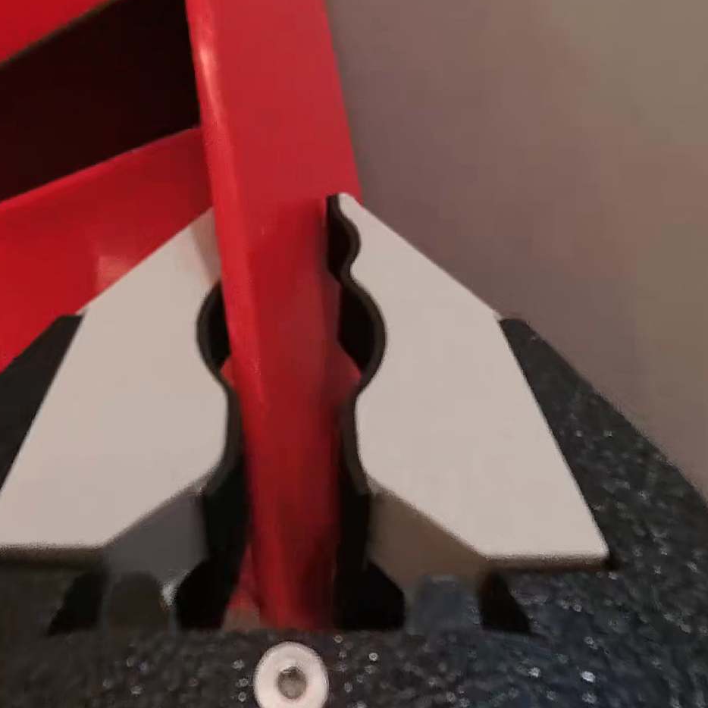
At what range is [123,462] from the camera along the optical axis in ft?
0.24

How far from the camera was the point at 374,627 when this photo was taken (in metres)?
0.17

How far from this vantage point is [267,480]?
98 mm

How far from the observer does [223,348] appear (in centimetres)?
10.6

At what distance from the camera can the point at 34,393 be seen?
78 millimetres

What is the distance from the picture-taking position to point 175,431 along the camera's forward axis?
0.08m

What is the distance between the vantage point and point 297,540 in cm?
10.5

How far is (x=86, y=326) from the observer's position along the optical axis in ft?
0.29

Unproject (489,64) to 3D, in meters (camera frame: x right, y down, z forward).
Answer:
(0.039, -0.087, 0.177)

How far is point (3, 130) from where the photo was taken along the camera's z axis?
178 millimetres
